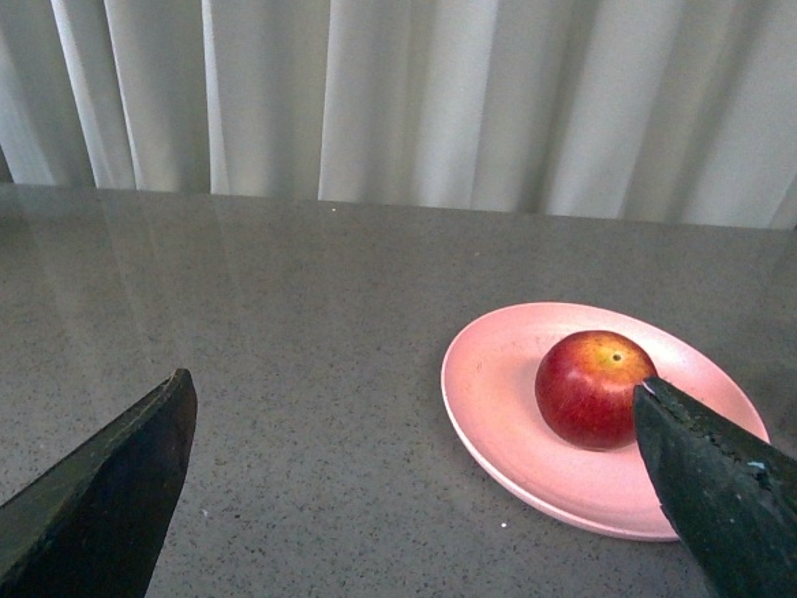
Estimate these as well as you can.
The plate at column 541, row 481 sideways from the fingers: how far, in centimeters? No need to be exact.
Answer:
11 cm to the right.
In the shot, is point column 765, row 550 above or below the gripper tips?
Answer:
Below.
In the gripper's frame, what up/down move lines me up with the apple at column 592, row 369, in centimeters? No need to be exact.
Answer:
16 cm down.
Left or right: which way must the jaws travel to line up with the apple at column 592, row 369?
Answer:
Right.
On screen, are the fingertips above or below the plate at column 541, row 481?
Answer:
Above.
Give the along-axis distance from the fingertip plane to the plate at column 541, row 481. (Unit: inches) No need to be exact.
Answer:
~7 in.
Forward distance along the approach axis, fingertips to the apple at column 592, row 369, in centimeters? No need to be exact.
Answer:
~20 cm.
